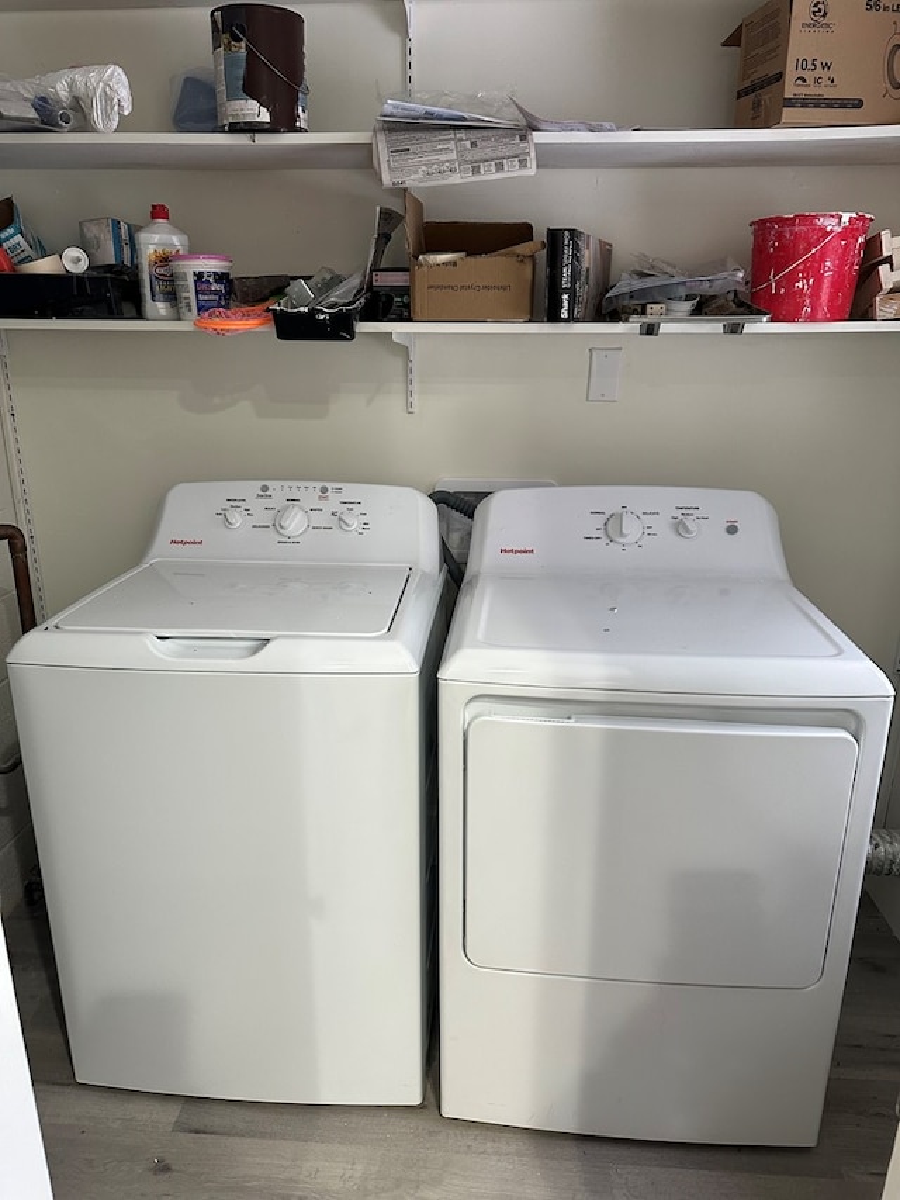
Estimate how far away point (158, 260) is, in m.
1.748
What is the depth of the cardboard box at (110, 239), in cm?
181.6
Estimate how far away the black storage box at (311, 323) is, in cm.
165.3
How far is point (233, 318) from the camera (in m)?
1.671
